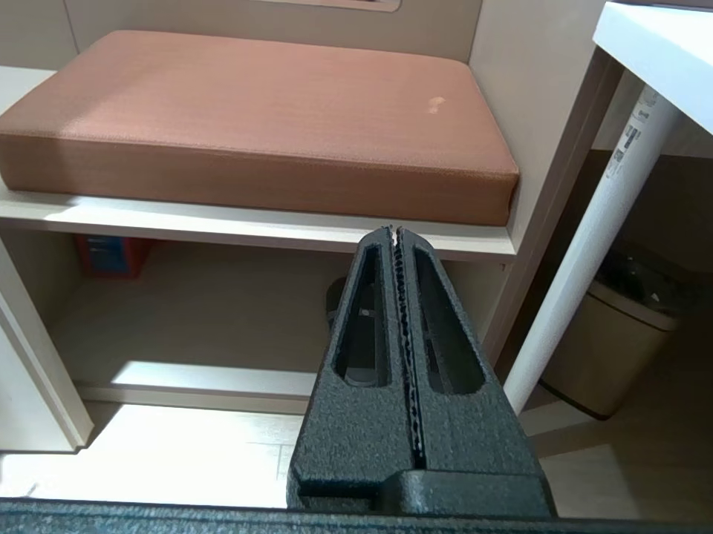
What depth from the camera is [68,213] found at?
1.998 ft

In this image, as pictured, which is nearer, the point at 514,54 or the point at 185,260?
the point at 514,54

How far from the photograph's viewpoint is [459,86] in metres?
0.814

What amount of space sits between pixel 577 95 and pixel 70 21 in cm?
91.2

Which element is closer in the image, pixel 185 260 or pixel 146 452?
pixel 146 452

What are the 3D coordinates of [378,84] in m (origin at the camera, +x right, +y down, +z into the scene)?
(0.035, -0.296, 0.781)

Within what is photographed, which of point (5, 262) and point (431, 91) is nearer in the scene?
point (5, 262)

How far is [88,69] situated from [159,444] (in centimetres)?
62.3

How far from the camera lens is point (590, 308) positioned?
81.9 cm

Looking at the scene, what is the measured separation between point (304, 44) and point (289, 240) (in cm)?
50.1

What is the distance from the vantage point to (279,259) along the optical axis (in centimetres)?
107.9

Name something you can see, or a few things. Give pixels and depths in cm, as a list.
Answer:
- brown cushion [255, 110]: 66.8 cm
- shelf [241, 227]: 61.6 cm

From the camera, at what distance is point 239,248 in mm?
1095

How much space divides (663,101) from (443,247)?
0.286 metres

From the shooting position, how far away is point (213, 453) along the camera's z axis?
2.671 feet

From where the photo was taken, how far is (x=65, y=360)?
85.0 centimetres

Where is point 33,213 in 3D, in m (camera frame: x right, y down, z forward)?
(-0.417, -0.069, 0.605)

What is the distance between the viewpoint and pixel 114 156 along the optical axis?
1.960ft
